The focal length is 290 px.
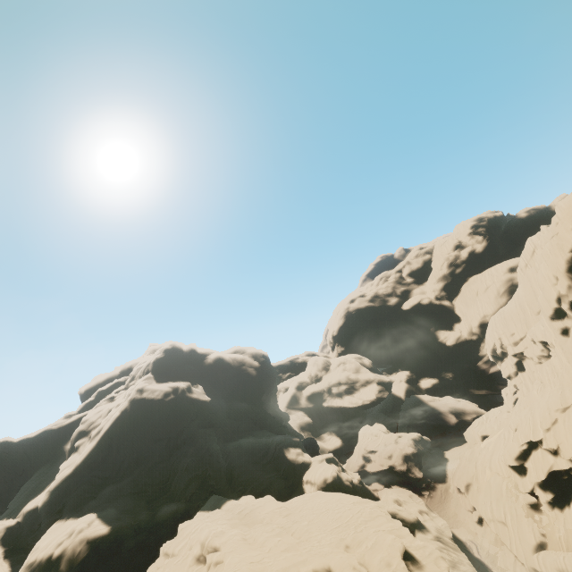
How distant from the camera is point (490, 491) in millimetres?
39656

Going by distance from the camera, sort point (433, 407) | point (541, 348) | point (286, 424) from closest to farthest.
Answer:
point (541, 348) → point (286, 424) → point (433, 407)

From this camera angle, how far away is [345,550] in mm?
25594

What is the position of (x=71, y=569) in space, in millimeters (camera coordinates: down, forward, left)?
(28820, 29047, 21740)

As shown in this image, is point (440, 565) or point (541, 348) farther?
point (541, 348)

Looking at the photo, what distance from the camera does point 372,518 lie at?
3008cm

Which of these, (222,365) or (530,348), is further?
(222,365)

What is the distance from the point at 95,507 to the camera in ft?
122

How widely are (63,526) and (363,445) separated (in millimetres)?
52689

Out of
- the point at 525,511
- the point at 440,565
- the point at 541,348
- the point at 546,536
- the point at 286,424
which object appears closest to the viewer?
the point at 440,565

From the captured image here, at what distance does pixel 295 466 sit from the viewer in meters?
48.5

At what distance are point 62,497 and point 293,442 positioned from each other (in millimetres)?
35018

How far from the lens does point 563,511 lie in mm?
31734

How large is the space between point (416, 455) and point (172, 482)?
45.4 m

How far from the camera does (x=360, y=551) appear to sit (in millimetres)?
25312

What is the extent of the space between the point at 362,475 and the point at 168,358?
47.9 m

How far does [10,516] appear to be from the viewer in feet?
131

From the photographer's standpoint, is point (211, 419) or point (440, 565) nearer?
point (440, 565)

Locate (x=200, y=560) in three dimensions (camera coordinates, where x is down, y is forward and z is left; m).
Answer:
(24.53, 25.53, 7.62)

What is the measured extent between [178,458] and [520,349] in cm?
6076

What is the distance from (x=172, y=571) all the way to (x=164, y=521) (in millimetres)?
13521

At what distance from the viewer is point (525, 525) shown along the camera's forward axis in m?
33.5

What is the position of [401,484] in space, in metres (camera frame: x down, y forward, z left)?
(36.87, 53.03, -21.46)
